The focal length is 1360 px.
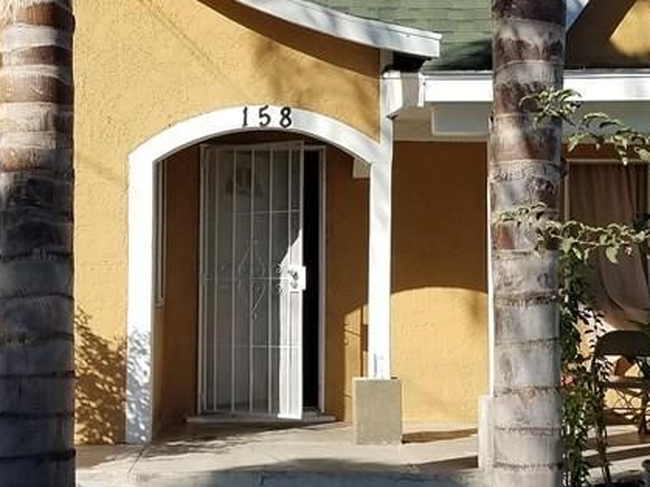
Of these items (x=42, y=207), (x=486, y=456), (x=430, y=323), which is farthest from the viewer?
(x=430, y=323)

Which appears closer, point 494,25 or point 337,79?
point 494,25

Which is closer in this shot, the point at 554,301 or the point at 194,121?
the point at 554,301

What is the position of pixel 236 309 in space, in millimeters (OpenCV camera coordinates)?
(-779, 578, 12005)

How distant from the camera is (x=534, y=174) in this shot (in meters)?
6.90

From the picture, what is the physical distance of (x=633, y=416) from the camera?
39.0ft

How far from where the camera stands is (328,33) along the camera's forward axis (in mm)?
10596

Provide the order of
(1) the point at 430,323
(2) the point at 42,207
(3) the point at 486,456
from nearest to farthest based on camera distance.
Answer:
(2) the point at 42,207 < (3) the point at 486,456 < (1) the point at 430,323

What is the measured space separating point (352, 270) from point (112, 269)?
2.31m

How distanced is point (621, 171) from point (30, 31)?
6.86 metres

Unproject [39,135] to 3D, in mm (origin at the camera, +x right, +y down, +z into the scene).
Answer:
(-1448, -548, 6874)

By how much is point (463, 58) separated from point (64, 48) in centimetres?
454

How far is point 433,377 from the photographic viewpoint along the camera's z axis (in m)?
11.8

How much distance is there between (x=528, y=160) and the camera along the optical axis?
6.90 metres

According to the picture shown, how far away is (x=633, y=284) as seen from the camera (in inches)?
480

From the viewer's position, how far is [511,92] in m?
6.93

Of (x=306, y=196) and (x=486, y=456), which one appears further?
(x=306, y=196)

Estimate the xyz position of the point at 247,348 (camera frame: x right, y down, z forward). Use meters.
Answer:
(-0.68, 0.92, 11.97)

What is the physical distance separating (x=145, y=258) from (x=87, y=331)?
719mm

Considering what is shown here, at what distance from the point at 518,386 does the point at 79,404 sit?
15.4 ft

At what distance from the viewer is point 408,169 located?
38.9 feet

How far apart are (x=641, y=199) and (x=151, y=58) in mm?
4640

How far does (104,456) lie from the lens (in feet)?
32.7
